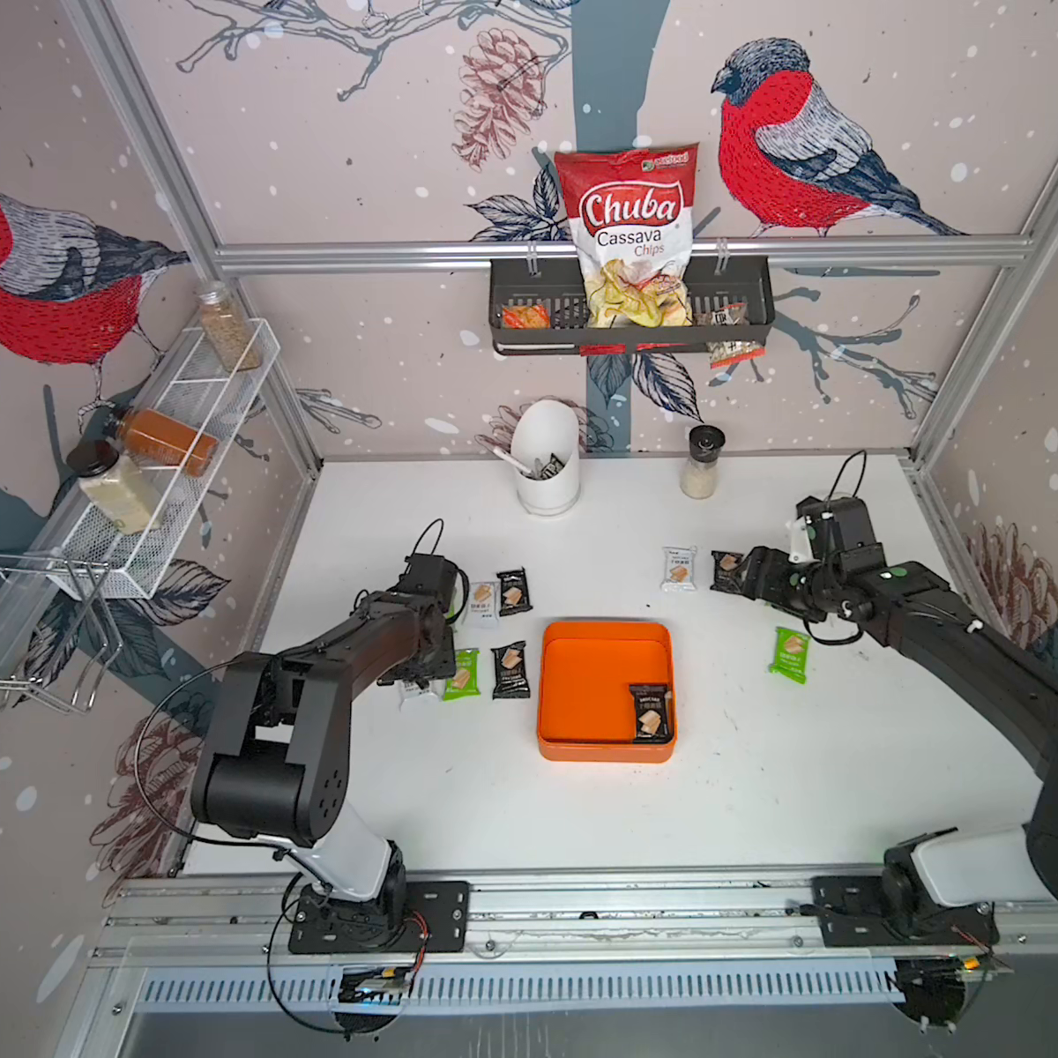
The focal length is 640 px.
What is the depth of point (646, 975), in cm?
71.2
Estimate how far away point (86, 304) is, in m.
0.744
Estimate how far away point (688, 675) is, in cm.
94.7
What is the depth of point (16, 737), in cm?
64.9
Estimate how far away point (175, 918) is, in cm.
75.9
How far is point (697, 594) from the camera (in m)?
1.026
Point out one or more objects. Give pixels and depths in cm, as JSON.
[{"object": "white drycake cookie packet", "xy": [681, 561], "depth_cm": 105.5}, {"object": "black hanging wire basket", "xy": [536, 305], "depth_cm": 92.3}, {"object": "metal wire rack", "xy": [16, 626], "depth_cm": 59.5}, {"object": "white utensil holder", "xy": [546, 435], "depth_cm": 108.6}, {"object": "orange sauce bottle", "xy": [153, 434], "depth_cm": 73.7}, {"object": "grain filled glass jar", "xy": [238, 350], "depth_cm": 86.3}]
